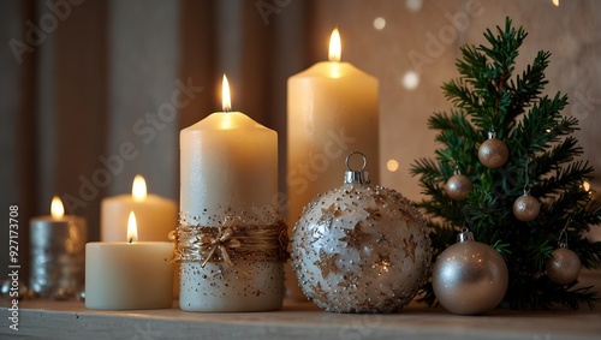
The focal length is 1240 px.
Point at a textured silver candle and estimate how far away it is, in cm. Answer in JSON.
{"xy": [58, 256], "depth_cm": 105.1}
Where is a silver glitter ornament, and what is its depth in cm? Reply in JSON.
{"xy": [361, 248], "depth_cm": 84.1}
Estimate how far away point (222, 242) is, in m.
0.881
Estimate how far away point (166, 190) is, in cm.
115.5
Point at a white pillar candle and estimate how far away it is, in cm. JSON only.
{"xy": [327, 129], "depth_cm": 95.6}
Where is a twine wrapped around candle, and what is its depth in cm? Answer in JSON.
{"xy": [230, 243], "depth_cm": 88.2}
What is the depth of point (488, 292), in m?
0.824
